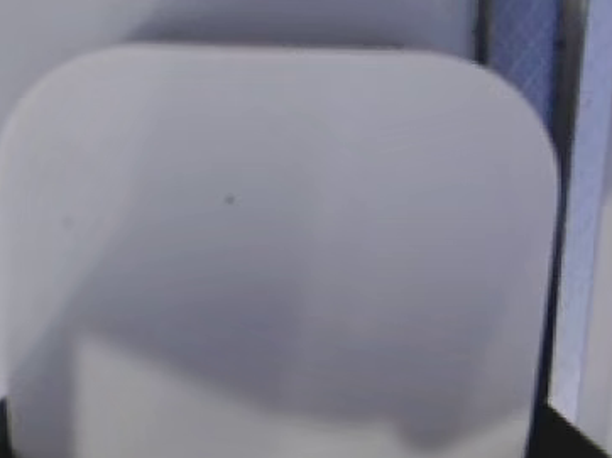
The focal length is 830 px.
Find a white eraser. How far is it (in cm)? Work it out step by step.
Location: (269, 355)
Edge pixels: (9, 368), (536, 368)
Span in the image = 536 - 9 = 527 px
Physical span ~ 6.2 cm
Depth = focal length * physical span / span in the image = 830 * 6.2 / 527 = 9.8 cm
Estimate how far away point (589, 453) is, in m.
0.095
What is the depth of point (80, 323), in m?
0.095
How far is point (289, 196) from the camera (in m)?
0.092
